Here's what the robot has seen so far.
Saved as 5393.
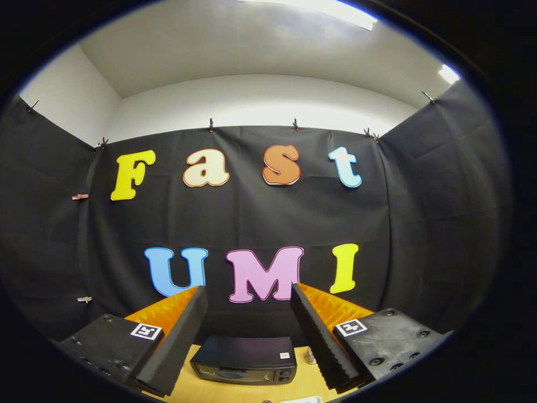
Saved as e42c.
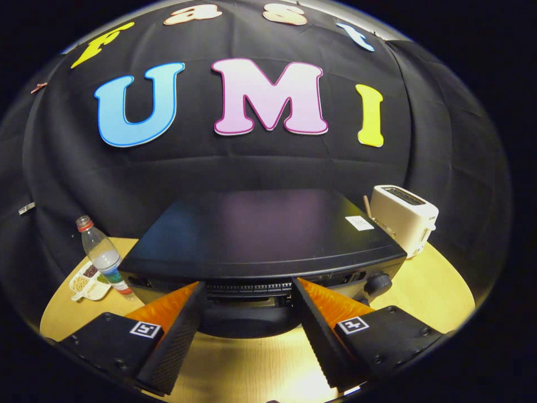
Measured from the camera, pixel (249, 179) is 558 mm away.
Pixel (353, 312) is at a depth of 78 mm.
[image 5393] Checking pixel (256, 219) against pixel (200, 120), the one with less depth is pixel (256, 219).
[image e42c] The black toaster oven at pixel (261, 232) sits 214 mm from the camera.
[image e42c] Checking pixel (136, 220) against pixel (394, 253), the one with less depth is pixel (394, 253).
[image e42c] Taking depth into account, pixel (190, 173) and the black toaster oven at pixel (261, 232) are 401 mm apart.
